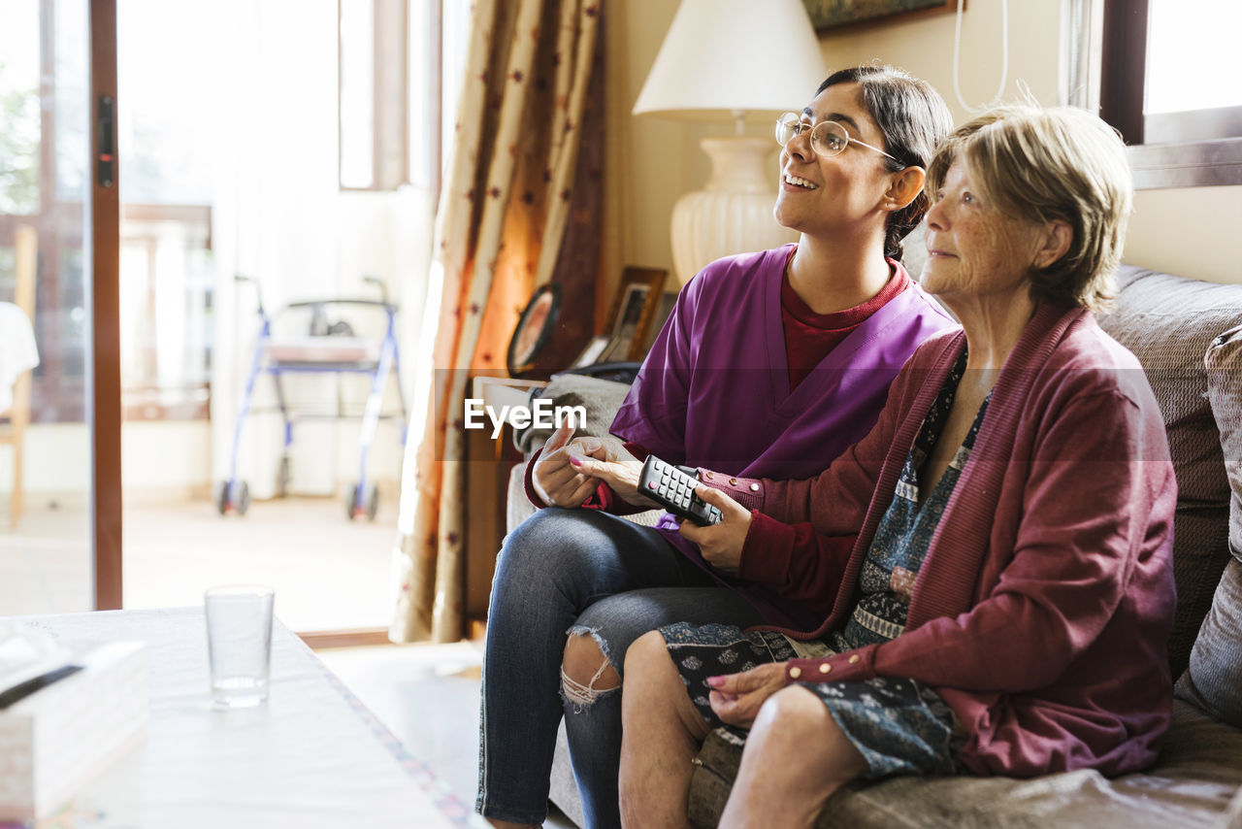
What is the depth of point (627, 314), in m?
2.811
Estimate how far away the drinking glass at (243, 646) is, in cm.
114.9
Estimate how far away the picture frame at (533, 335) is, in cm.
290.0
